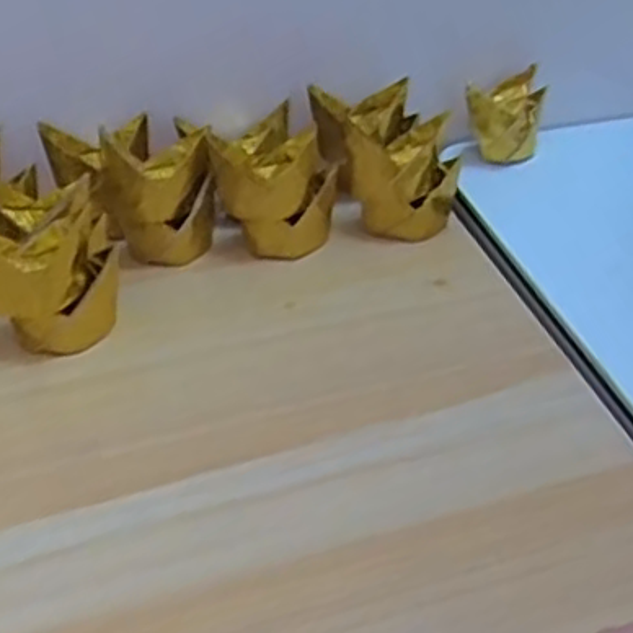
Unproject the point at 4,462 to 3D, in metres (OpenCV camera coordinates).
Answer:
(-0.128, 0.059, 0.389)

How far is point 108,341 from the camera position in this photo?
0.451m

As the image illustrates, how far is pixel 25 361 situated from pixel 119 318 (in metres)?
0.049

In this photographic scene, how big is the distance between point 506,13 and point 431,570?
0.703 metres

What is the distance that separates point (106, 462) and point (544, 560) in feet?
0.584

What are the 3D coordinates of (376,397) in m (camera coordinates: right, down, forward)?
(0.027, 0.036, 0.423)

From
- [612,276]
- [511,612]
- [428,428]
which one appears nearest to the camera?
[511,612]

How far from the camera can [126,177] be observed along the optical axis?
1.528ft

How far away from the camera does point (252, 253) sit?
1.651 ft

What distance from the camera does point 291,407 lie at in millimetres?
417

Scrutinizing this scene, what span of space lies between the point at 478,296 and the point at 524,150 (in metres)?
0.141

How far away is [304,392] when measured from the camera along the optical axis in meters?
0.422

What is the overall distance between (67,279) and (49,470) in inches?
3.61

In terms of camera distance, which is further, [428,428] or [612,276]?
[612,276]

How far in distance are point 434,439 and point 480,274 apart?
0.373ft

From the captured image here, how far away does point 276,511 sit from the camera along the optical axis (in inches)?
14.60

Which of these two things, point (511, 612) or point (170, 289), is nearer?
point (511, 612)

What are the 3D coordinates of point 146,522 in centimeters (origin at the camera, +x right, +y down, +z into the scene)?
(-6.6, 7.9, 36.8)

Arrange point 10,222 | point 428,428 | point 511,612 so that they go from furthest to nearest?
point 10,222 > point 428,428 > point 511,612

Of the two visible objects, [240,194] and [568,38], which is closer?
[240,194]

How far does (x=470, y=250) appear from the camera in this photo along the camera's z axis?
19.75 inches

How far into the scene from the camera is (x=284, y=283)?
48.3cm

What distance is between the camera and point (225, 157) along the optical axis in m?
0.471
